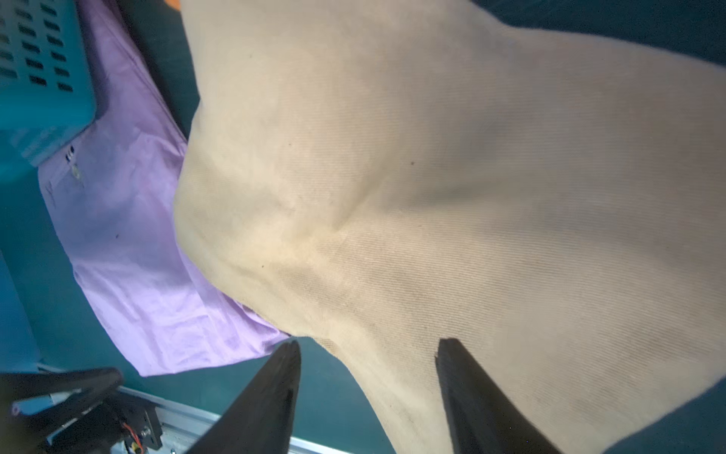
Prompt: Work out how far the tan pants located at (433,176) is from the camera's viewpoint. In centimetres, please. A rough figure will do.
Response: 14 centimetres.

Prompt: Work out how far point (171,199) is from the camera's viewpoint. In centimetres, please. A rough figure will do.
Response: 23 centimetres.

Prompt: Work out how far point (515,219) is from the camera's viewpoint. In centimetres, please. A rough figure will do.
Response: 13 centimetres.

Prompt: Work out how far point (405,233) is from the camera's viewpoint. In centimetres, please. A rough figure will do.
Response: 15 centimetres.

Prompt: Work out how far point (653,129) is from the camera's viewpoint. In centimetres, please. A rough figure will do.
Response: 11 centimetres.

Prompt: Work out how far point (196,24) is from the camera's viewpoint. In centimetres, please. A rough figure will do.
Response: 14 centimetres.

